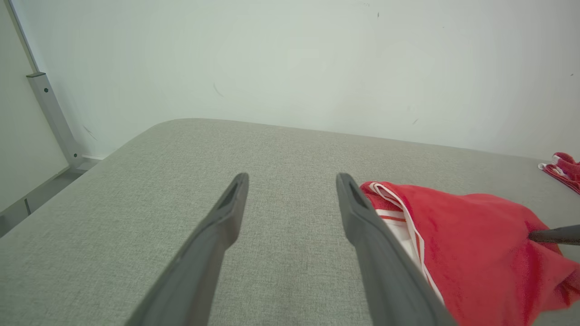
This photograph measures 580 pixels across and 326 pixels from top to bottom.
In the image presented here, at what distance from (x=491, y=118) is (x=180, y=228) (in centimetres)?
79.9

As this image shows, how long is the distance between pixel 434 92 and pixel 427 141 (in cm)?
14.7

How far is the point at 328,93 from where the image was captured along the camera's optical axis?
1.949 ft

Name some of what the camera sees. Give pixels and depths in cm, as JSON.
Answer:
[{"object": "garment", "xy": [462, 244], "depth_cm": 21.4}]

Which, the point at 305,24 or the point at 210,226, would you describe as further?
the point at 305,24

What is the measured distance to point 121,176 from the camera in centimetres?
29.5

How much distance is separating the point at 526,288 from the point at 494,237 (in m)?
0.05

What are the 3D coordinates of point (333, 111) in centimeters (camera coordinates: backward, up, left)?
(-61.7, 12.7, -12.5)

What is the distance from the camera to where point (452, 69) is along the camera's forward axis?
0.54m

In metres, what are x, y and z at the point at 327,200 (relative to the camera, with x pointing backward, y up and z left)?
(-0.268, -0.054, -0.047)

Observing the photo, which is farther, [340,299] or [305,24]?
[305,24]

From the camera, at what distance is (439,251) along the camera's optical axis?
0.21 meters

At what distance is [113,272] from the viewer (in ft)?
0.60

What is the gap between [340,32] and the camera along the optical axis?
0.52 meters

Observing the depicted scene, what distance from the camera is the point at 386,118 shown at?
61.9 cm

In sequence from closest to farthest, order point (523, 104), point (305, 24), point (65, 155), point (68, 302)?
point (68, 302) → point (305, 24) → point (523, 104) → point (65, 155)

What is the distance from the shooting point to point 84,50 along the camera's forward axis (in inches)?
22.75

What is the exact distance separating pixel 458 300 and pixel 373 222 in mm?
178
